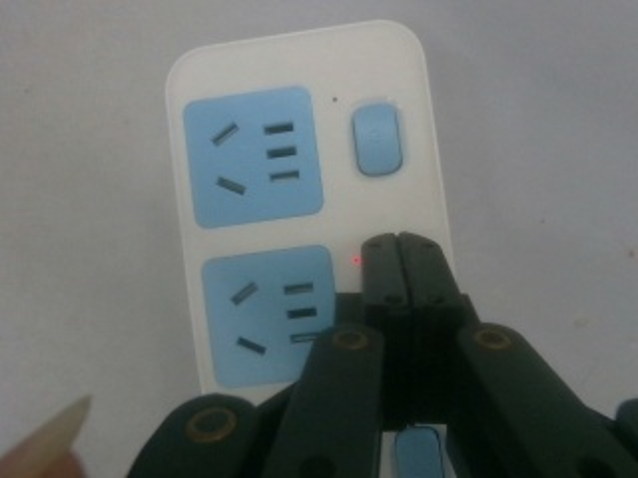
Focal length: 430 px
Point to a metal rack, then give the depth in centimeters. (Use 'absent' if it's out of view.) absent
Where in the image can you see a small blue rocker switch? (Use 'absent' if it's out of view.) (379,140)
